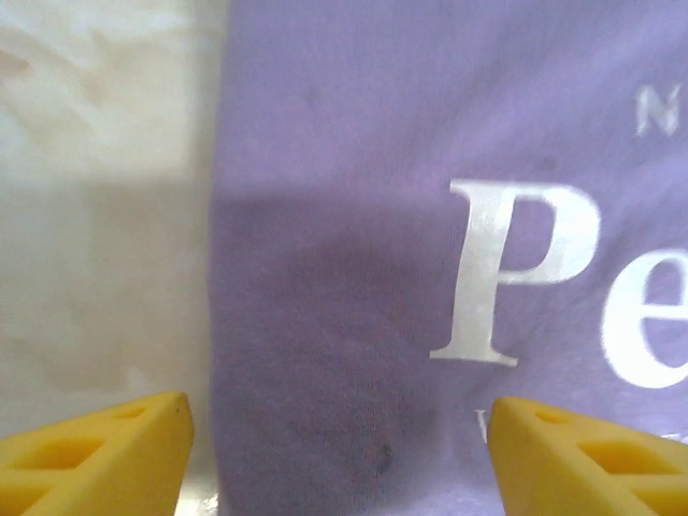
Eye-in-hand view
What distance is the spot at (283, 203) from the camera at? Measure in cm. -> ~11.1 centimetres
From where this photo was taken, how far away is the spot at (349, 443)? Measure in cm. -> ~10.8 centimetres
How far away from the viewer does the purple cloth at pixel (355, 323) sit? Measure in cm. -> ~11.0 centimetres
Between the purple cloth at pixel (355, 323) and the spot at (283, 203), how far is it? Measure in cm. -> ~3.6 centimetres
